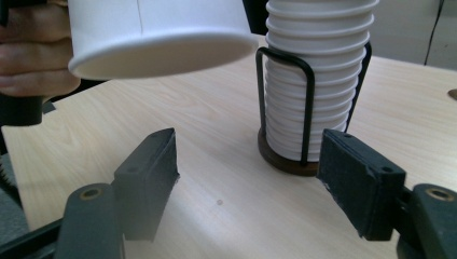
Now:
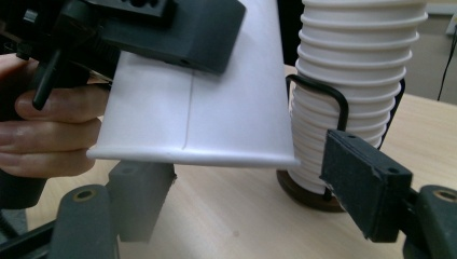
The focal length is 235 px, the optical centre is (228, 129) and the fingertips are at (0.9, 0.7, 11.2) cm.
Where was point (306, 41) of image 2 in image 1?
[272, 13]
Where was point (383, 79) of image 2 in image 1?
[346, 46]
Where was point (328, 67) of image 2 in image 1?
[293, 38]
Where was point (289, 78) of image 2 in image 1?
[260, 51]
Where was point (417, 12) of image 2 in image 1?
out of view
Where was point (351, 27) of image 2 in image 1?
out of view
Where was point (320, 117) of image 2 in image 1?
[290, 87]
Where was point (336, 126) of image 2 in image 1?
[305, 95]
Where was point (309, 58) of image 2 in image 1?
[277, 30]
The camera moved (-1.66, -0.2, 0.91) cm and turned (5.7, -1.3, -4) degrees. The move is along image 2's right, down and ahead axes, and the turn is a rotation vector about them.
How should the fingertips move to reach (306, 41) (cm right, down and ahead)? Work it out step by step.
Match in image 1: (272, 13)
Lens distortion: small
Without the rotation = (272, 13) rotated by (-5.7, 1.3, 4) degrees = (282, 44)
Disparity in x = 282 - 306 = -24 px
Pixels from centre = 282 - 228 = 54 px
Depth = (focal length * move right - pixels from centre * move ahead) / disparity = (235 * (-1.66) - 54 * 0.91) / (-24) = (-390.1 - 49.14) / (-24) = -439.24 / (-24) = 18.3 cm
Right of the camera = (x - centre x) * depth / focal length = (306 - 228) * 18.3 / 235 = 6.1 cm
Down from the camera = (y - centre y) * depth / focal length = (41 - 129) * 18.3 / 235 = -6.9 cm
From the fingertips = (right, down, depth) - fingertips = (6.1, -6.9, 18.3) - (0.9, 0.7, 11.2) = (5.2, -7.6, 7.1) cm
Between the fingers? no
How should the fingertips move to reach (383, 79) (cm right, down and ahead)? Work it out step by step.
Match in image 1: (346, 46)
Lens distortion: small
Without the rotation = (346, 46) rotated by (-5.7, 1.3, 4) degrees = (354, 79)
Disparity in x = 354 - 383 = -29 px
Pixels from centre = 354 - 228 = 126 px
Depth = (focal length * move right - pixels from centre * move ahead) / disparity = (235 * (-1.66) - 126 * 0.91) / (-29) = (-390.1 - 114.66) / (-29) = -504.76 / (-29) = 17.4 cm
Right of the camera = (x - centre x) * depth / focal length = (383 - 228) * 17.4 / 235 = 11.5 cm
Down from the camera = (y - centre y) * depth / focal length = (79 - 129) * 17.4 / 235 = -3.7 cm
From the fingertips = (right, down, depth) - fingertips = (11.5, -3.7, 17.4) - (0.9, 0.7, 11.2) = (10.6, -4.4, 6.2) cm
Between the fingers? no
